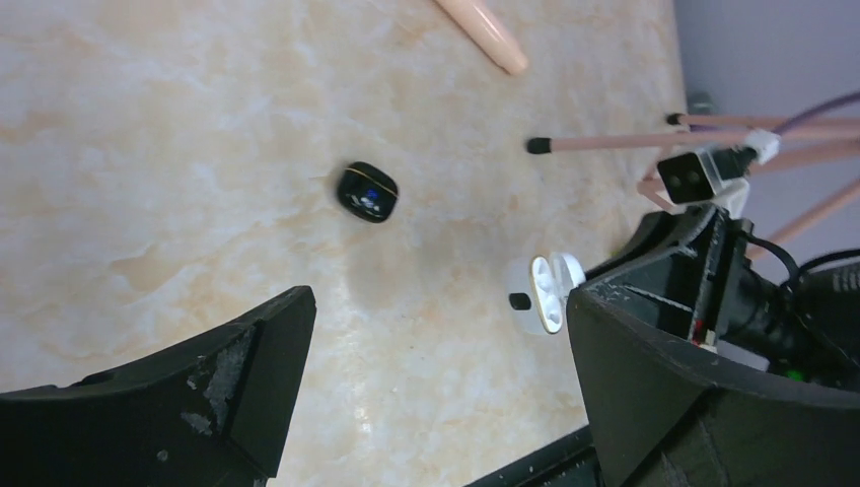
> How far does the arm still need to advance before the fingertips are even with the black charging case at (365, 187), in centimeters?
19
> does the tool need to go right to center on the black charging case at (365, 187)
No
